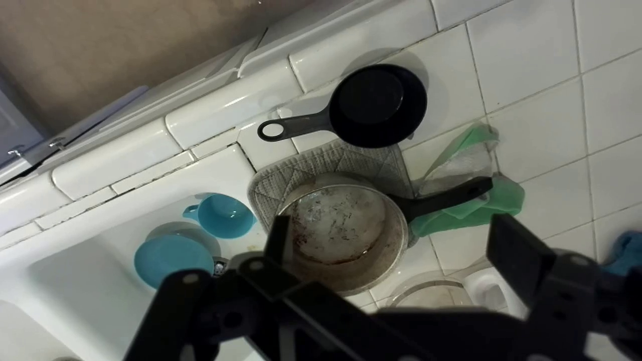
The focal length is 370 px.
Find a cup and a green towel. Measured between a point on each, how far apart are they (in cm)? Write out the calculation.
Cup: pixel (226, 218), depth ≈ 64.9 cm
Green towel: pixel (462, 162), depth ≈ 43.3 cm
Offset across the image ≈ 34.6 cm
Depth offset = 64.9 - 43.3 = 21.6 cm
Total distance = √(offset across the image² + depth offset²) = √(34.6² + 21.6²) = 40.8 cm
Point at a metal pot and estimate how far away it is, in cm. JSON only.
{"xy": [348, 234], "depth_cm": 49.1}
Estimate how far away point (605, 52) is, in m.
0.41
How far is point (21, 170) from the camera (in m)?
0.65
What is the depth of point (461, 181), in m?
0.44
